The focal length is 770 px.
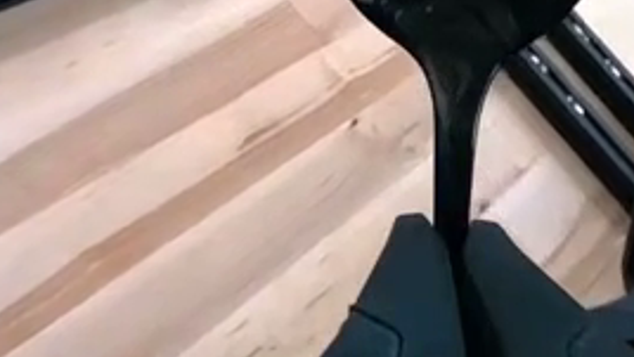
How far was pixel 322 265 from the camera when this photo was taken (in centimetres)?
39.5

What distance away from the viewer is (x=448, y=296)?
81mm

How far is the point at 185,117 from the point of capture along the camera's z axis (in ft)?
1.322

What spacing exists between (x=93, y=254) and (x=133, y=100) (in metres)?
0.083

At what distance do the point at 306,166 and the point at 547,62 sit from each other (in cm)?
19.4

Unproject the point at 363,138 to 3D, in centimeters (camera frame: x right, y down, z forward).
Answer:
(2.7, -2.3, 43.6)

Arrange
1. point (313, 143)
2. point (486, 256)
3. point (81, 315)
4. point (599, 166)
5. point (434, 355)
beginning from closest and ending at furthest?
point (434, 355), point (486, 256), point (81, 315), point (313, 143), point (599, 166)

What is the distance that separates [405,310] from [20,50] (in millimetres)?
352

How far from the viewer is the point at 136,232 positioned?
368 mm

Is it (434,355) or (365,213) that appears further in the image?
(365,213)

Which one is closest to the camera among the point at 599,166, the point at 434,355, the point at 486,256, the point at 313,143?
the point at 434,355

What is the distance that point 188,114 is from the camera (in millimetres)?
403

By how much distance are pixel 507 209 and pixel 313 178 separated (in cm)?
12.3

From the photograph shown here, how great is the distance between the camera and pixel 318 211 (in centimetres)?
40.7

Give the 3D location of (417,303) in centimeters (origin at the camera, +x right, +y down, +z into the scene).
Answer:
(1.0, 1.3, 7.9)

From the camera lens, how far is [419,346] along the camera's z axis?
2.75 inches

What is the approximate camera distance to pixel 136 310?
35.3 centimetres

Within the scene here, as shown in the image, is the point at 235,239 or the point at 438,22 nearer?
the point at 438,22

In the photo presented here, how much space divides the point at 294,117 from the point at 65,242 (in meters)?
0.137

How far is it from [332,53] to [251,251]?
0.137m

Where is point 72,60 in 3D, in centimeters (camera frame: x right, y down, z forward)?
(-12.1, -5.9, 39.4)

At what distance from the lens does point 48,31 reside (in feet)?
1.296

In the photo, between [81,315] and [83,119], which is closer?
[81,315]
